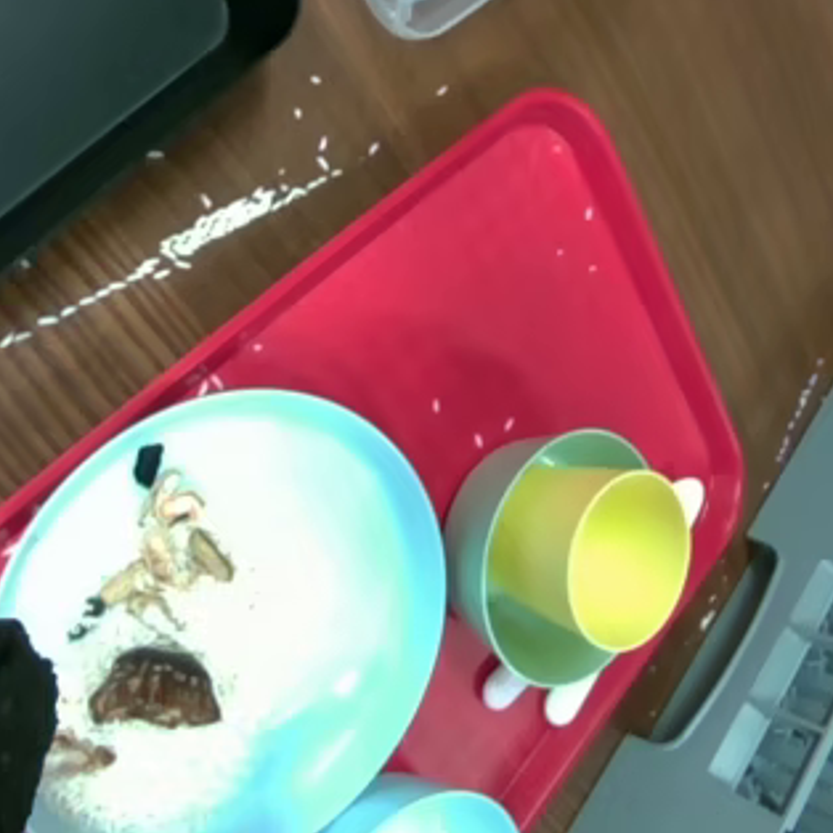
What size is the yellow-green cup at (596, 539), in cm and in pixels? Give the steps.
Real size ≈ 6.9 cm
Edge pixels: (555, 622), (631, 471)
Size in the image = √((631 - 555)² + (622 - 471)²) = 169 px
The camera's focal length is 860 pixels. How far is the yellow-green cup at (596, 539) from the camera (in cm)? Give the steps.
Distance from the camera = focal length · real size / size in the image = 860 · 6.9 / 169 = 35.1 cm
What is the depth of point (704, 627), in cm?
54.1
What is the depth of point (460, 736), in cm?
41.6
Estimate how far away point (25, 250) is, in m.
0.276
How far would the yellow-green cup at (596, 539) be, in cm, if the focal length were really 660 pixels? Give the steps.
Distance from the camera = focal length · real size / size in the image = 660 · 6.9 / 169 = 26.9 cm
